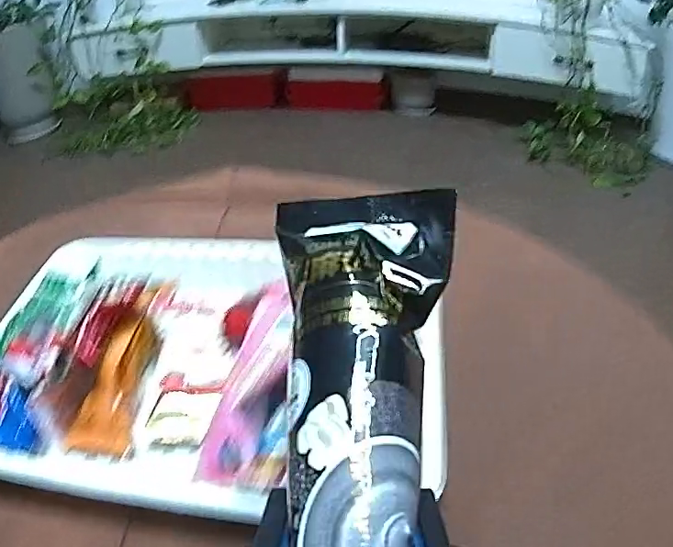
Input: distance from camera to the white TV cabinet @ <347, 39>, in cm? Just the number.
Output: 192.9
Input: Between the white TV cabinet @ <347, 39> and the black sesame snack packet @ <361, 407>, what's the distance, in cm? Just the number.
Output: 203.1
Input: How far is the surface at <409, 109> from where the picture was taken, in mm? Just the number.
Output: 2060
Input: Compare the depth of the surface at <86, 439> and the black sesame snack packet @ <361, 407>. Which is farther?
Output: surface at <86, 439>
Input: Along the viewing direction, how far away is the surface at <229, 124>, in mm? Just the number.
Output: 2039
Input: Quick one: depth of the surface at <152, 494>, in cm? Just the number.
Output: 22.9
